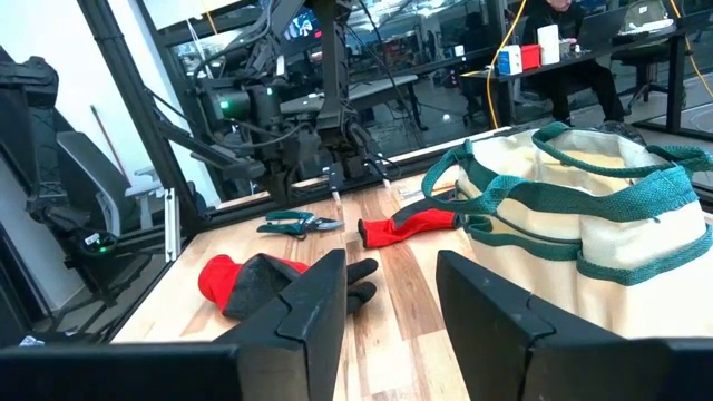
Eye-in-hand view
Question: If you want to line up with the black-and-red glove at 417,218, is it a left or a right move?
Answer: Right.

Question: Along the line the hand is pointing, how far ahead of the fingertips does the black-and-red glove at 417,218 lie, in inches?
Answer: Approx. 14.8 in.

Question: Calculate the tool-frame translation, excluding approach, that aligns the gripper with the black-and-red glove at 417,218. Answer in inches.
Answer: Right: 2.6 in; down: 5.8 in.

